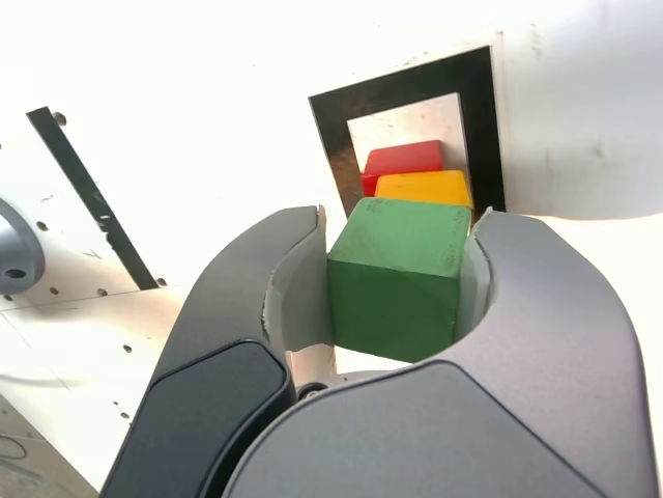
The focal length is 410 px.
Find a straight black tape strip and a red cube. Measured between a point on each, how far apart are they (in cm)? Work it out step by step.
Straight black tape strip: at (90, 197), depth ~ 29.6 cm
Red cube: at (402, 160), depth ~ 21.5 cm
Gap across the image ~ 21.5 cm
Depth gap = 29.6 - 21.5 = 8.1 cm
Total distance = sqrt(gap across the image**2 + depth gap**2) = sqrt(21.5**2 + 8.1**2) = 23.0 cm
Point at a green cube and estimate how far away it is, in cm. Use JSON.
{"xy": [396, 279], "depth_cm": 11.4}
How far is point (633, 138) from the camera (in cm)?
20.7
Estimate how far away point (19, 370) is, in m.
0.44
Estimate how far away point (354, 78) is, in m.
0.22
